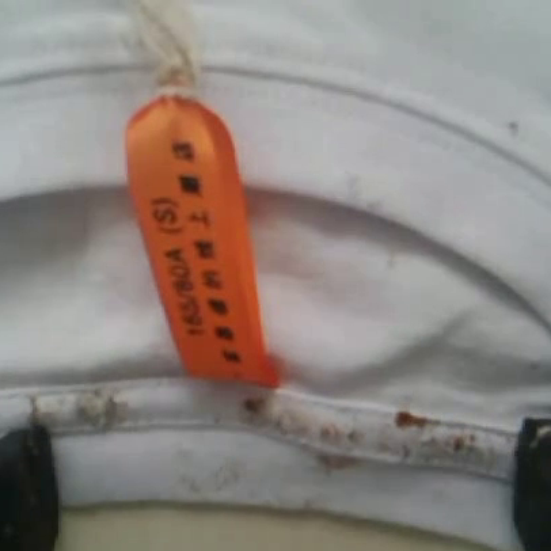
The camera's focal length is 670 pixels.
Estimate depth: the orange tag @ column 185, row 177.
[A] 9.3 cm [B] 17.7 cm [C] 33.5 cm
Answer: [A]
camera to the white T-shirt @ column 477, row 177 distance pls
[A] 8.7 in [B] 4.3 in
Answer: [B]
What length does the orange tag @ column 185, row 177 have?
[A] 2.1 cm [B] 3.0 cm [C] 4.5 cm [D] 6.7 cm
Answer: [C]
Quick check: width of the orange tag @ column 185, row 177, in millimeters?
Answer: 15 mm
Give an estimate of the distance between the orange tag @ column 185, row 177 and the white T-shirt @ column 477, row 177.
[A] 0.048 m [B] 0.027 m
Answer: [A]
